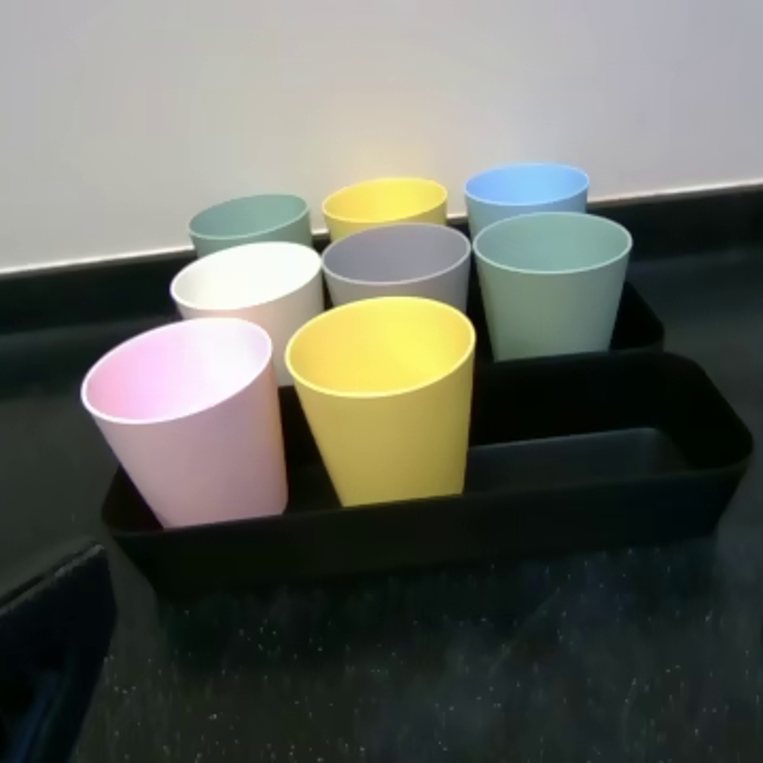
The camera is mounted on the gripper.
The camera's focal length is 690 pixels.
Operator: The blue cup near (547,183) would fall on which page of a book spread, right or left, if the image is printed as-is?
Robot: right
Operator: If the photo were flipped upside down, which of the yellow cup near (382,352) or the blue cup near (547,183) would end up nearer the bottom edge?
Robot: the blue cup
Operator: In this photo, which edge of the yellow cup near (382,352) faces toward the pink cup near (179,388): left or right?
Robot: left
Operator: In Hebrew reading order, which of the yellow cup near (382,352) or the blue cup near (547,183) would be read first?
Robot: the blue cup
Operator: With a gradient filter shading the upper part of the frame, which of the yellow cup near (382,352) or the blue cup near (547,183) receives heavier shading?
Robot: the blue cup
